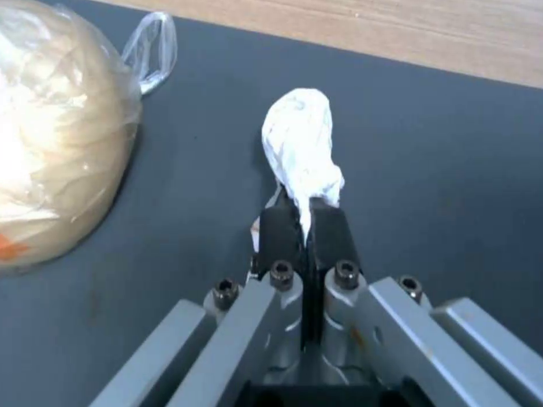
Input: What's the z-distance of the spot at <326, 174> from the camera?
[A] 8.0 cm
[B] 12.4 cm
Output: B
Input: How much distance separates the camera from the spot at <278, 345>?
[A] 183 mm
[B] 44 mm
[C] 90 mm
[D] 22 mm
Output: C
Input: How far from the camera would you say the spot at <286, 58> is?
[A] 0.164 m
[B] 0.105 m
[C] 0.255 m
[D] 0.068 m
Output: A
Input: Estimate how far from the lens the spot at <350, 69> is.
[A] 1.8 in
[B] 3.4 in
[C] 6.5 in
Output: C
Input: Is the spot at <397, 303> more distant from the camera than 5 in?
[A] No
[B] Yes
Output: A
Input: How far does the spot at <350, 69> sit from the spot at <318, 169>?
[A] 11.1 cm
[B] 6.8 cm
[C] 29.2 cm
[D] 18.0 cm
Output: B
